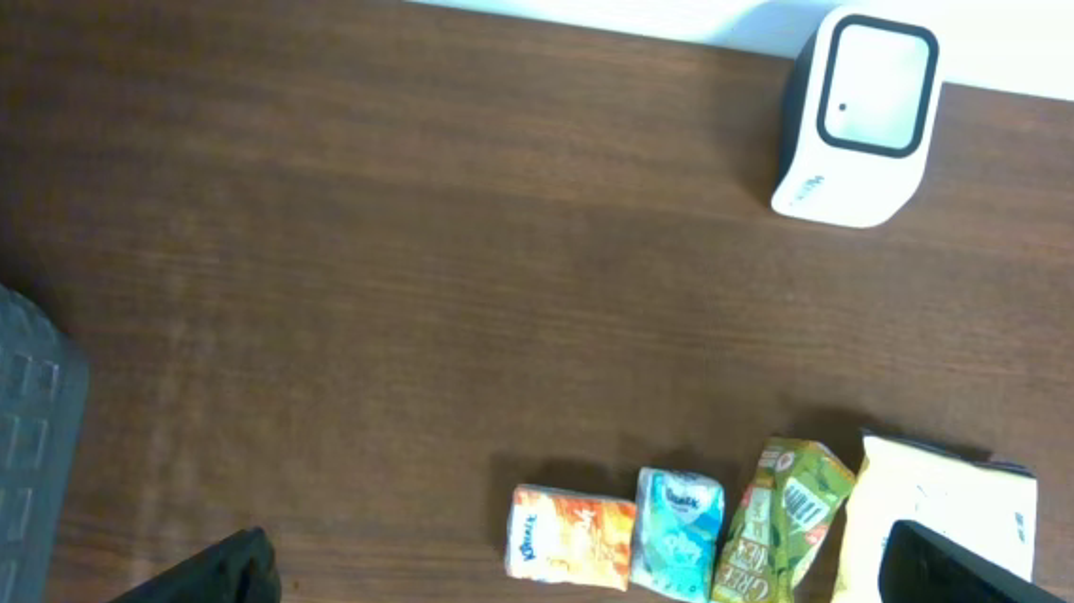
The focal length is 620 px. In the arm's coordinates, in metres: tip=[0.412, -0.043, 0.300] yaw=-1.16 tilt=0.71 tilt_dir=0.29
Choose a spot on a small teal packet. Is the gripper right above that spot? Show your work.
Small teal packet: at (681, 498)
Going straight down, the gripper lands at: (536, 514)
Offset right in the image ≈ 0.089 m
Offset up in the image ≈ 0.011 m
Image right, in the arm's axes = (cos(yaw), sin(yaw)) = (cos(-1.16), sin(-1.16)) = (0.399, -0.917)
Image up, in the arm's axes = (-sin(yaw), cos(yaw)) = (0.917, 0.399)
Move = offset right * image right + offset up * image up = 0.089 * (0.399, -0.917) + 0.011 * (0.917, 0.399) = (0.046, -0.077) m
Target = tip + move = (0.412, -0.043) + (0.046, -0.077) = (0.458, -0.120) m
Distance to move = sqrt(0.046^2 + (-0.077)^2) = 0.090 m
Lined up (within 0.02 m)? 0.090 >= 0.02, so no
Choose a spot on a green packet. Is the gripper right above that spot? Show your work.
Green packet: at (802, 482)
Going straight down, the gripper lands at: (536, 514)
Offset right in the image ≈ 0.154 m
Offset up in the image ≈ 0.019 m
Image right, in the arm's axes = (cos(yaw), sin(yaw)) = (cos(-1.16), sin(-1.16)) = (0.399, -0.917)
Image up, in the arm's axes = (-sin(yaw), cos(yaw)) = (0.917, 0.399)
Move = offset right * image right + offset up * image up = 0.154 * (0.399, -0.917) + 0.019 * (0.917, 0.399) = (0.079, -0.134) m
Target = tip + move = (0.412, -0.043) + (0.079, -0.134) = (0.491, -0.177) m
Distance to move = sqrt(0.079^2 + (-0.134)^2) = 0.156 m
Lined up (within 0.02 m)? 0.156 >= 0.02, so no
